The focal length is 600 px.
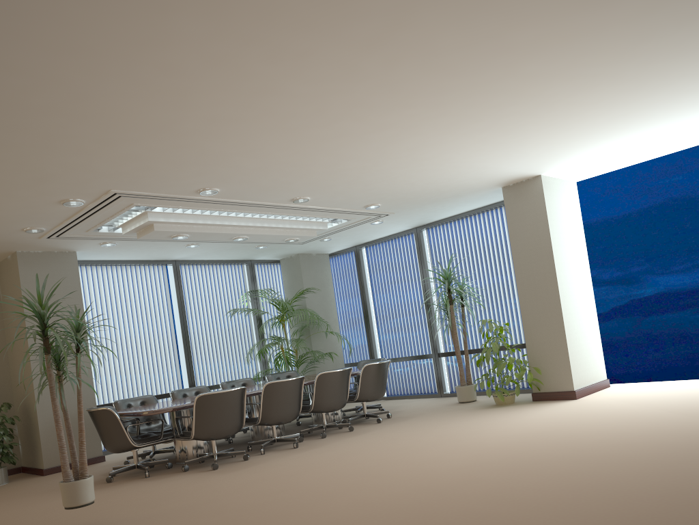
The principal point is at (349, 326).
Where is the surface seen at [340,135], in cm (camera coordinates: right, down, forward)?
(-8, -173, 548)

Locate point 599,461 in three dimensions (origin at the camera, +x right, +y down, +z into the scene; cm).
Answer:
(191, 103, 460)

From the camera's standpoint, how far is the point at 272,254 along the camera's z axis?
448 inches

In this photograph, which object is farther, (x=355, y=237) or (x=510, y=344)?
(x=355, y=237)

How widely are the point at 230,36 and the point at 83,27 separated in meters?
0.80

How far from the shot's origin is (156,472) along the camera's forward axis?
7.04 m

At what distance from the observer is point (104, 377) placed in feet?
31.3

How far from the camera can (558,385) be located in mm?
8160

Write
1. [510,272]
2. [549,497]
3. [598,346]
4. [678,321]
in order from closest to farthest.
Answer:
[549,497]
[598,346]
[510,272]
[678,321]

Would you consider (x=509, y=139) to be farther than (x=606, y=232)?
No

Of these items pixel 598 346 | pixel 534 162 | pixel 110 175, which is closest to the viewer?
pixel 110 175

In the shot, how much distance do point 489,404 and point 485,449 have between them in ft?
10.6

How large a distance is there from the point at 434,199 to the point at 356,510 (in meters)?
5.56

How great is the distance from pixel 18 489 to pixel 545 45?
730 centimetres

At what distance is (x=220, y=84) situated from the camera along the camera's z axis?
4131mm

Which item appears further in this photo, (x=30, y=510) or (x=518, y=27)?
(x=30, y=510)

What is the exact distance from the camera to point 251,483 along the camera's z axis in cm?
562

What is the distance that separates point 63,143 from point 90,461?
5158mm

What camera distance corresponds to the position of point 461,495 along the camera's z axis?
4203 mm

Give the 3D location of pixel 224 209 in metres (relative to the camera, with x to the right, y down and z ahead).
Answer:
(-1.56, -1.46, 7.52)

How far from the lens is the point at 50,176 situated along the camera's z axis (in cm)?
546

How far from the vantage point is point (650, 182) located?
31.1m

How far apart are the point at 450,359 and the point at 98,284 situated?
19.7 feet
